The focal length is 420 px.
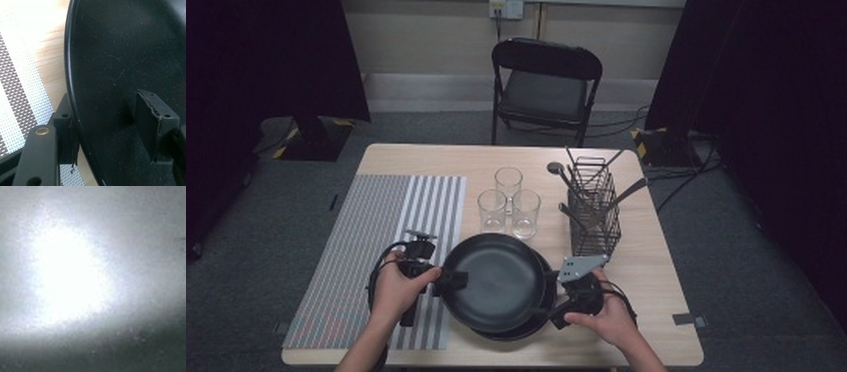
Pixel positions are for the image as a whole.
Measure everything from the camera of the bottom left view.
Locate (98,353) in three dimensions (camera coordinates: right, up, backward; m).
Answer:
(0.001, -0.021, -0.120)

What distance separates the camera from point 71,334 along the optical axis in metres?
0.127

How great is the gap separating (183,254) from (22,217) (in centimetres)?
6.2

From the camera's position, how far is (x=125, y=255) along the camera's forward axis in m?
0.151

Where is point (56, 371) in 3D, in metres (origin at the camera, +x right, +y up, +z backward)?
(-0.010, -0.025, -0.113)

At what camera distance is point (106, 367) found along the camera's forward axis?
11.4cm

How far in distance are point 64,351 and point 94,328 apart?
0.013 meters

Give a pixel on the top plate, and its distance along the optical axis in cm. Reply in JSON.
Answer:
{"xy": [47, 246], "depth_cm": 15.6}

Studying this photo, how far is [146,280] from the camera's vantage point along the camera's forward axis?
14.2 cm

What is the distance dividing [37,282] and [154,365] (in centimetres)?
5.2

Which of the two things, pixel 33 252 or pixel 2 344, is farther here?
pixel 33 252

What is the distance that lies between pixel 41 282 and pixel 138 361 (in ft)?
0.154

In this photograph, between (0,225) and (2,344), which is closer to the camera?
(2,344)

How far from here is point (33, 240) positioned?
15.8 centimetres

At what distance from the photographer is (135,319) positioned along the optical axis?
0.130 meters

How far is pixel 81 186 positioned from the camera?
17.7 cm

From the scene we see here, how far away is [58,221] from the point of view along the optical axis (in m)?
0.165
